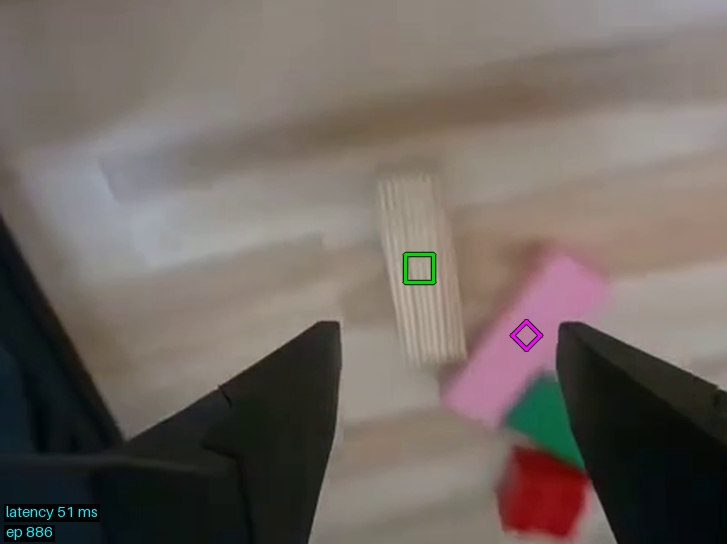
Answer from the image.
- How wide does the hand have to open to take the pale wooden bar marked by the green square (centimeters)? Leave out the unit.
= 3
